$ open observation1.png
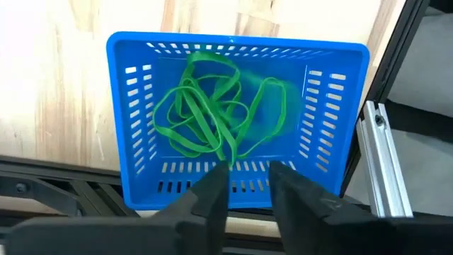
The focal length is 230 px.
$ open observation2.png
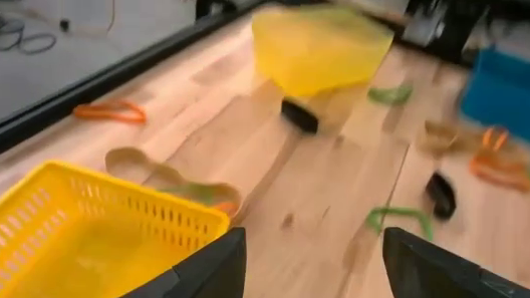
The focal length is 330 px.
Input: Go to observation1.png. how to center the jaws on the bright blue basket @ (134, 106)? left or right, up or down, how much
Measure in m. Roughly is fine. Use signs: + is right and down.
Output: [-0.07, -0.02]
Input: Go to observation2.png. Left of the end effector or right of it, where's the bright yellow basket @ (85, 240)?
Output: left
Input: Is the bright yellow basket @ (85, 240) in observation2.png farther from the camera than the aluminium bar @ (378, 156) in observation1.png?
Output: Yes.
